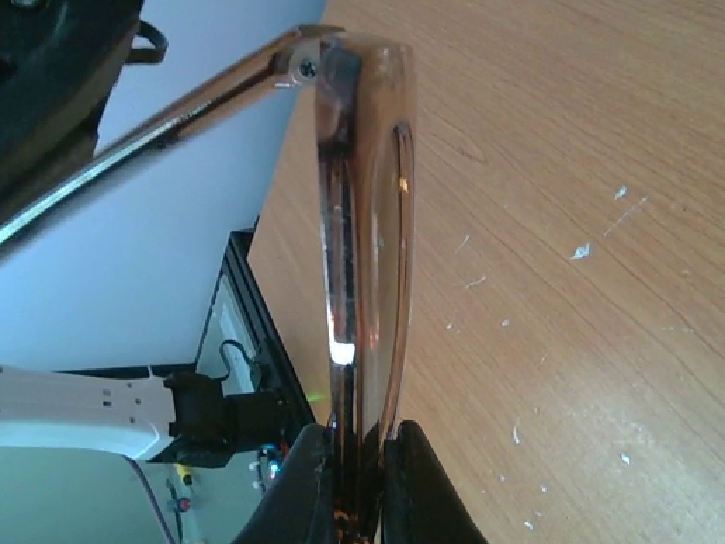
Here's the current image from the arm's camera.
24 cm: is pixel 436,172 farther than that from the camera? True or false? true
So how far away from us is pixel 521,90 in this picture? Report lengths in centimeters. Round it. That's 35 cm.
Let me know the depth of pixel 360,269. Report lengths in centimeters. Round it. I'd say 8 cm.
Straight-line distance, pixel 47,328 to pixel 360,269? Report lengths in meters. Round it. Just about 0.86 m.
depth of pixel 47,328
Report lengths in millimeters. Pixel 47,328 sits about 792 mm away.
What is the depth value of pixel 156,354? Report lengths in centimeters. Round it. 91 cm, roughly.
